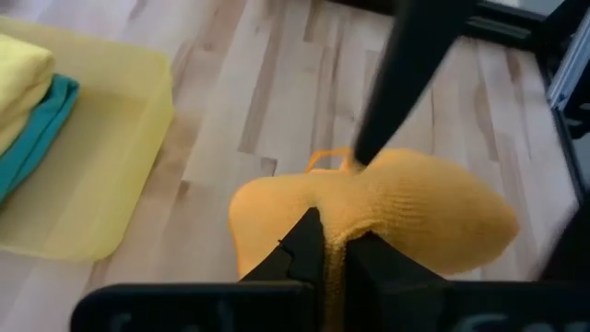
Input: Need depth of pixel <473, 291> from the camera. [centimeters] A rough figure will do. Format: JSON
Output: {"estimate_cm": 3}
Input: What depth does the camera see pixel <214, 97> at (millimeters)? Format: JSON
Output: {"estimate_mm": 338}
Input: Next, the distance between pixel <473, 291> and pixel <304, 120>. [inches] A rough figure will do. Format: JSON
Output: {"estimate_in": 12}
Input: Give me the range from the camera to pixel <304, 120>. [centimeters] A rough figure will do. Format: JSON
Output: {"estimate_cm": 34}
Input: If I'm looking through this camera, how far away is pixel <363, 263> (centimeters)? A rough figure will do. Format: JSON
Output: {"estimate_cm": 7}
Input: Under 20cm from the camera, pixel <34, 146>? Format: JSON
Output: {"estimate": false}
